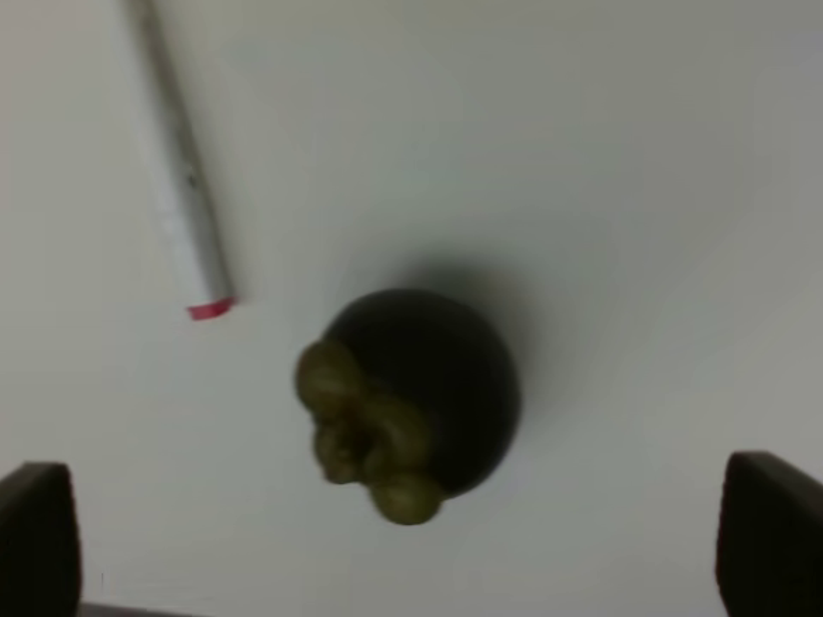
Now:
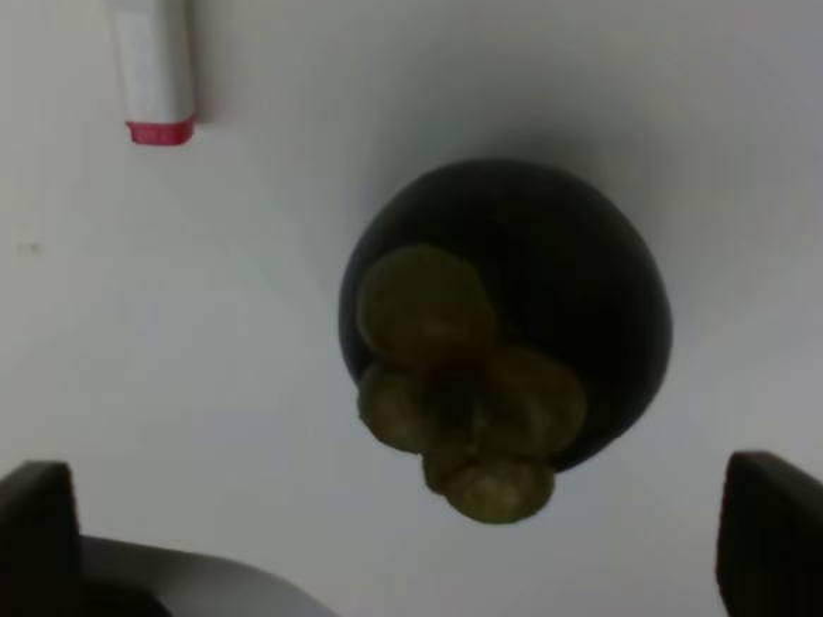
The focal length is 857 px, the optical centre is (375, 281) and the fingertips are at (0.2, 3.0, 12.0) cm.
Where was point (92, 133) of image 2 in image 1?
[172, 321]
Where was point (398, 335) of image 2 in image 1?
[309, 394]
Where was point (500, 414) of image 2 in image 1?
[382, 440]
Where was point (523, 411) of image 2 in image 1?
[386, 431]
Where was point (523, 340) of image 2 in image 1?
[391, 387]
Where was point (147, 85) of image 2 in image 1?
[192, 283]
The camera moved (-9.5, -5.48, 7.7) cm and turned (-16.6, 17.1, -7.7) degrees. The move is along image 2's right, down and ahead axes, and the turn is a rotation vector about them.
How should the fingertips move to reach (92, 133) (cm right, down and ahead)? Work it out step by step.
In image 1: (172, 321)
Lens distortion: small
Without the rotation = (172, 321) rotated by (16.6, -17.1, 7.7) degrees = (-129, 3)
Disparity in x = -129 − 92 = -221 px
Pixels from centre = -129 − 375 = -504 px
Depth = (focal length × move right − pixels from centre × move ahead) / disparity = (857 × (-9.5) − (-504) × 7.7) / (-221) = (-8141.5 − (-3880.8)) / (-221) = -4260.7 / (-221) = 19.3 cm
Right of the camera = (x − centre x) × depth / focal length = (92 − 375) × 19.3 / 857 = -6.4 cm
Down from the camera = (y − centre y) × depth / focal length = (133 − 281) × 19.3 / 857 = -3.3 cm
Offset = (right, down, depth) − fingertips = (-6.4, -3.3, 19.3) − (0.2, 3.0, 12.0) = (-6.6, -6.3, 7.3) cm
Between the fingers? no
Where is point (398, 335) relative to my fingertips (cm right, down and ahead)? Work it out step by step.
In image 1: (309, 394)
Lens distortion: small
Without the rotation = (309, 394) rotated by (16.6, -17.1, 7.7) degrees = (36, 113)
Disparity in x = 36 − 398 = -362 px
Pixels from centre = 36 − 375 = -339 px
Depth = (focal length × move right − pixels from centre × move ahead) / disparity = (857 × (-9.5) − (-339) × 7.7) / (-362) = (-8141.5 − (-2610.3)) / (-362) = -5531.2 / (-362) = 15.3 cm
Right of the camera = (x − centre x) × depth / focal length = (398 − 375) × 15.3 / 857 = 0.4 cm
Down from the camera = (y − centre y) × depth / focal length = (335 − 281) × 15.3 / 857 = 1.0 cm
Offset = (right, down, depth) − fingertips = (0.4, 1.0, 15.3) − (0.2, 3.0, 12.0) = (0.2, -2.0, 3.3) cm
Between the fingers? no
